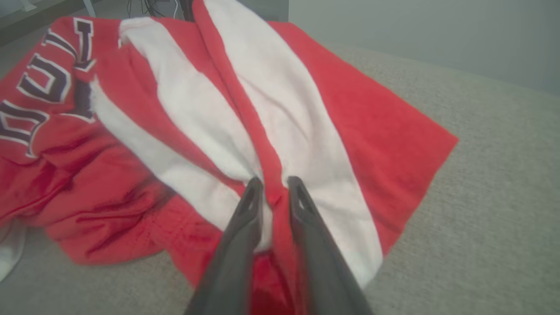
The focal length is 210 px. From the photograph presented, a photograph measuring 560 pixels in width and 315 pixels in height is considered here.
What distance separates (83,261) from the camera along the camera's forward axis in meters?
0.108

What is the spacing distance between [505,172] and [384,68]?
13.3 cm

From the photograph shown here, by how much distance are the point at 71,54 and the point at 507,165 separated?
0.996 feet

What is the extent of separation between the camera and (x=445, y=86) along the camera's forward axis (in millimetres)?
187

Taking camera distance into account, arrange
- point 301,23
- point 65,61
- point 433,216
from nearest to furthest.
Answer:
point 433,216
point 65,61
point 301,23

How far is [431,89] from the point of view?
18.4 centimetres

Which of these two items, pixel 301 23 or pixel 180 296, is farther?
pixel 301 23

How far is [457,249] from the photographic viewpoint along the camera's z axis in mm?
106

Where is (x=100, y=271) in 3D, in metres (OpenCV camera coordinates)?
(-0.098, 0.057, 0.114)

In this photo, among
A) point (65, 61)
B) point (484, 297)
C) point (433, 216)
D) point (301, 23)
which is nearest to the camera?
point (484, 297)

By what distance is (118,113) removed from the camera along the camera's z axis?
0.395ft

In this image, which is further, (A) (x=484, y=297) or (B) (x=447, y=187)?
(B) (x=447, y=187)

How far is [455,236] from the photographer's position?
11.0 centimetres

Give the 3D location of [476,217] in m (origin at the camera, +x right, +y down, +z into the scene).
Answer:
(0.109, 0.028, 0.115)

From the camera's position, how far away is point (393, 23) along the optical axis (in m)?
0.450

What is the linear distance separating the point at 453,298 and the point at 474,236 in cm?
3.6

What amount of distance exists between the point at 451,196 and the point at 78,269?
21.7cm

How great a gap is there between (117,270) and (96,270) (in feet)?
0.044

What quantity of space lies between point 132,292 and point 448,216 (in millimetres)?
173

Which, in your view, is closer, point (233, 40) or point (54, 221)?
point (54, 221)

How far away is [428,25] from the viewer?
42.5cm

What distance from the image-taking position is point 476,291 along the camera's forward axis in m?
0.095

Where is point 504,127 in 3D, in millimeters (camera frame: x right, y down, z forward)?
(169, -30, 154)
